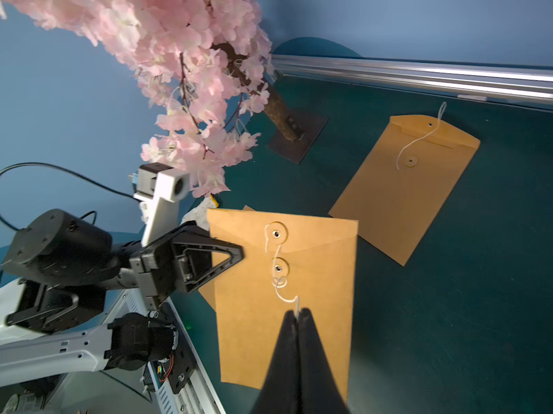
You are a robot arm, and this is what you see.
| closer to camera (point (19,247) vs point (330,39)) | point (19,247) |
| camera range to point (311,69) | 62.5 cm |
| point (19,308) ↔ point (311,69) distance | 69.3 cm |
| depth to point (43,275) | 25.9 cm |
